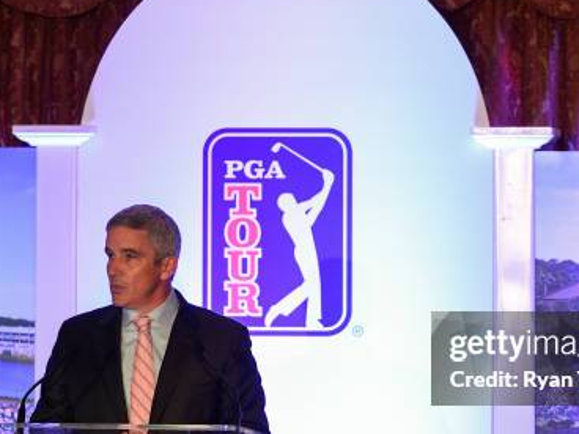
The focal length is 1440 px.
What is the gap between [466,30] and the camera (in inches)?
207

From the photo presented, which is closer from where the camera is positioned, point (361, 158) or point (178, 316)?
point (178, 316)

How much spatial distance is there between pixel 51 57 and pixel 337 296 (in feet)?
4.67

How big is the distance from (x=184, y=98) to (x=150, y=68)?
0.54ft

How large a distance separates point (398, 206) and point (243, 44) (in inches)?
31.0

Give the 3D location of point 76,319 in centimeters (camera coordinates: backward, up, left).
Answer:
(-382, -27, 56)

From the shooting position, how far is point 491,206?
4.97 m

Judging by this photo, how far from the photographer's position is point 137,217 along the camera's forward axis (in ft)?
12.6

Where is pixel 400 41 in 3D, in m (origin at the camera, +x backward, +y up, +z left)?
(-5.03, 0.61, -0.39)

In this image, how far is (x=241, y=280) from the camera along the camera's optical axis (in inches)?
197

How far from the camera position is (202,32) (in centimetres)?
509

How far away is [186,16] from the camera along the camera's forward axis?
5.09m

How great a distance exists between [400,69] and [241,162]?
0.64m

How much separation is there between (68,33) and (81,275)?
949 millimetres

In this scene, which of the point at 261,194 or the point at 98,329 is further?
the point at 261,194

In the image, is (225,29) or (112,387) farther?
(225,29)

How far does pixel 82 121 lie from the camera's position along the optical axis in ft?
16.7

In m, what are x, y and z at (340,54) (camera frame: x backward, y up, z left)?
(-5.05, 0.57, -0.18)

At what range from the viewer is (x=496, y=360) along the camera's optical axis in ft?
16.1

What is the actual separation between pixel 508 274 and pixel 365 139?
68 cm

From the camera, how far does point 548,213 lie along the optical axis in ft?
16.4
